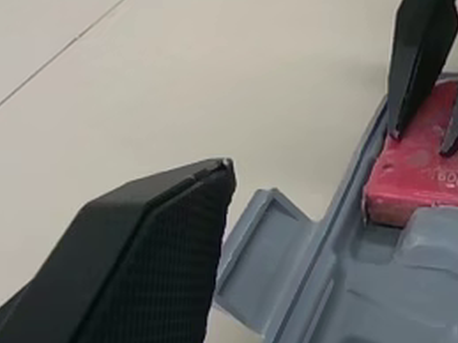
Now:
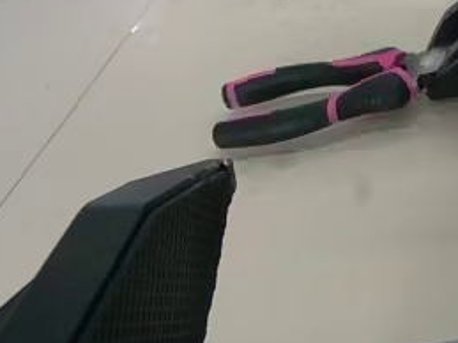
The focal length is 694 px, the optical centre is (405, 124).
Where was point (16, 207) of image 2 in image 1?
out of view
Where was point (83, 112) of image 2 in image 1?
out of view
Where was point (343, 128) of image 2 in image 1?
out of view
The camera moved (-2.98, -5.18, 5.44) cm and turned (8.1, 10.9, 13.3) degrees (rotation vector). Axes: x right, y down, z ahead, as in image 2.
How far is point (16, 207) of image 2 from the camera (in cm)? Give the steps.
Same point in image 1: out of view, so can't triangulate
Depth by eye ~ 35.2 cm
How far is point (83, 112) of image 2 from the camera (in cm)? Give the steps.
Same point in image 1: out of view, so can't triangulate
Depth by eye ~ 42.9 cm
